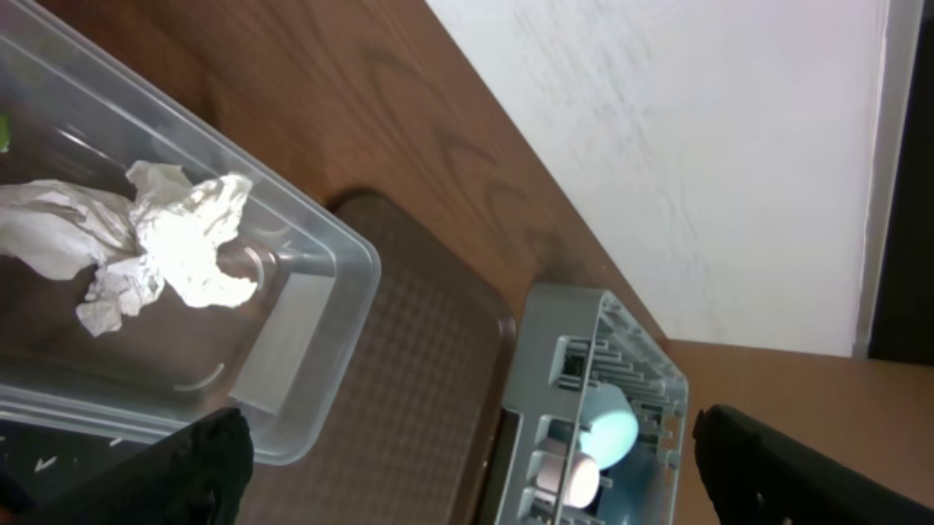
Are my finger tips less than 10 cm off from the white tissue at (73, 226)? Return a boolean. false
